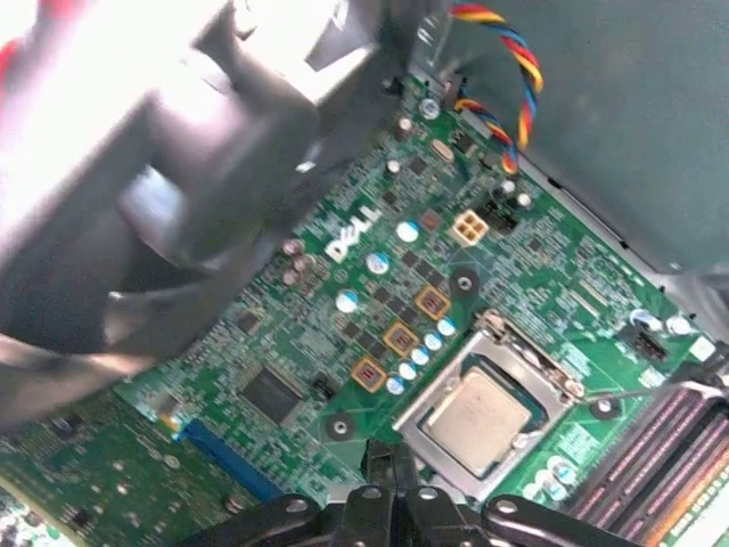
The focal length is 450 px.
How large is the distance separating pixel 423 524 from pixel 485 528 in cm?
1.6

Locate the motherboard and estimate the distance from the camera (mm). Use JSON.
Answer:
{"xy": [343, 331], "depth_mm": 178}

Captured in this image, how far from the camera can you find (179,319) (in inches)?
4.41

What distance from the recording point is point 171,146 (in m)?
0.06

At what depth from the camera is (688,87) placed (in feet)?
0.34

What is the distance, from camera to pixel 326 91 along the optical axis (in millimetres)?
98

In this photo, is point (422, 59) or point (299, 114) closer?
point (299, 114)

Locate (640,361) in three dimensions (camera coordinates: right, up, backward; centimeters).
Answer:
(11.2, -3.4, -18.1)

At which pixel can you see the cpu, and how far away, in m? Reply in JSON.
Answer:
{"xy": [484, 416], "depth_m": 0.173}

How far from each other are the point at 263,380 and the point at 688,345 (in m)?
0.17

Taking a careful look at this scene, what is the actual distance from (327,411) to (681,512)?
0.14 m

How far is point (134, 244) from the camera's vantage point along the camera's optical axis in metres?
0.07

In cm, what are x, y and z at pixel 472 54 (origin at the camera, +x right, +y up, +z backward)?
(3.7, 7.9, -15.7)

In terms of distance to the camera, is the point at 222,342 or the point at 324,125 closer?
the point at 324,125

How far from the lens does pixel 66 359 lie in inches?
3.11

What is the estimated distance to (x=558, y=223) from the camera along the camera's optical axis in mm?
181

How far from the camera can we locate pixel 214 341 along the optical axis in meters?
0.18

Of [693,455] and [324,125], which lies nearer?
[324,125]

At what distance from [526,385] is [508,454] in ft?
0.09
